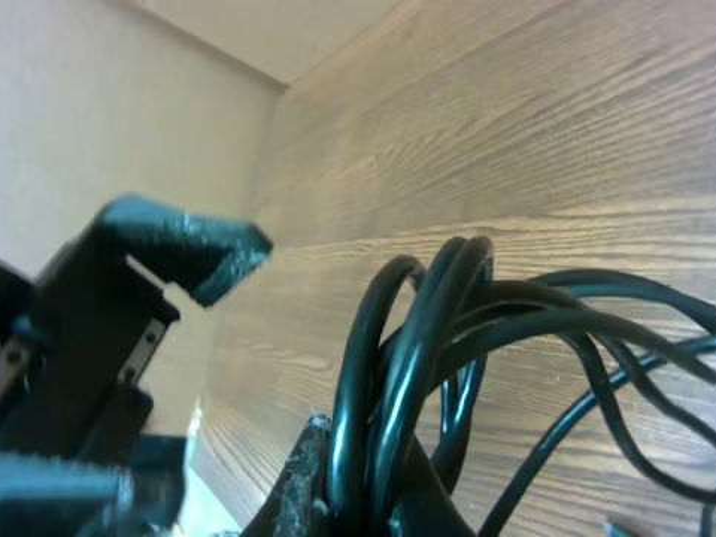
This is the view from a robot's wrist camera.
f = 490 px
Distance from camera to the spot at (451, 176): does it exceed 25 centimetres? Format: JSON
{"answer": true}
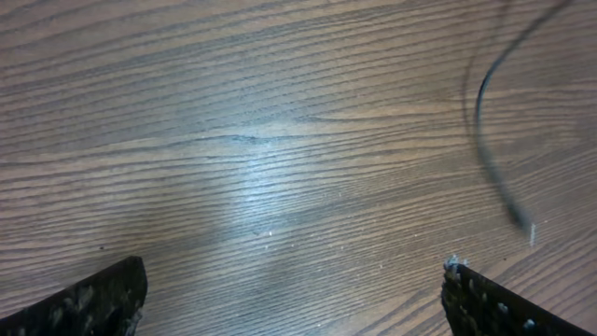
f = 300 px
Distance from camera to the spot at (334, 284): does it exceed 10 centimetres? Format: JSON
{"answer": true}
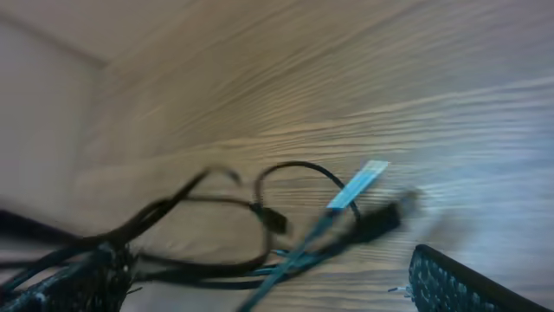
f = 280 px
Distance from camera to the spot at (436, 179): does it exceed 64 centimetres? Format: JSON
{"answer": false}
